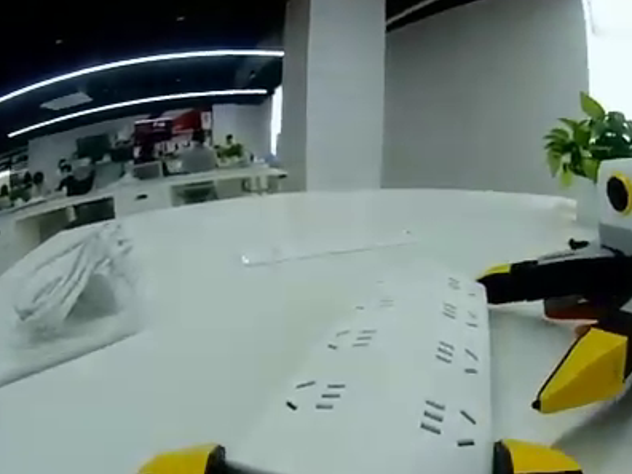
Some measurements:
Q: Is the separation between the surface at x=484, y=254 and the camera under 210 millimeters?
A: nope
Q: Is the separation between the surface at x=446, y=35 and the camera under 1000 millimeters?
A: nope
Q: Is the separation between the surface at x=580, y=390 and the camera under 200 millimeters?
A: yep
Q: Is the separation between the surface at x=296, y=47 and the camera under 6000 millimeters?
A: yep
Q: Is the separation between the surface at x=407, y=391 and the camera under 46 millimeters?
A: nope
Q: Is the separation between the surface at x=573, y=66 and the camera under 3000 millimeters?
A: yep
